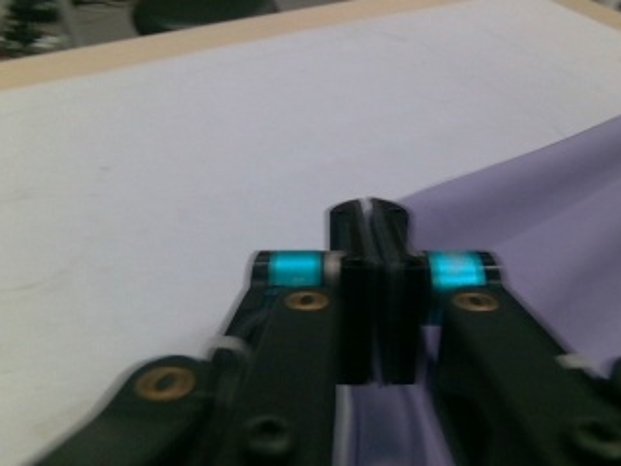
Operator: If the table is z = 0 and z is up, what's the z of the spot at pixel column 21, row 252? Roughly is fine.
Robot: 0 millimetres
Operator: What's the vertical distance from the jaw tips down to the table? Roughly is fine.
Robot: 47 millimetres
